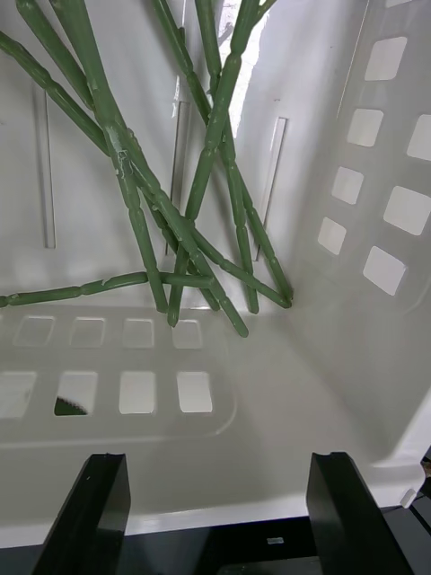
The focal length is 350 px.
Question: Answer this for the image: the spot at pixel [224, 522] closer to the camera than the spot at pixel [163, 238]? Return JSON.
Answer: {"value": true}

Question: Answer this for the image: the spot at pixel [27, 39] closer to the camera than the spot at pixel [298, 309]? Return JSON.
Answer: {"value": true}

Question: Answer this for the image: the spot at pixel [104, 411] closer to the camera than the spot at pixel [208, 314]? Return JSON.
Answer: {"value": true}

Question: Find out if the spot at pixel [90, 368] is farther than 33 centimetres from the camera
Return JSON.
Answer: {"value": false}

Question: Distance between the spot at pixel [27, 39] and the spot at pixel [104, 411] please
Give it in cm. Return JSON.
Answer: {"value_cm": 14.9}

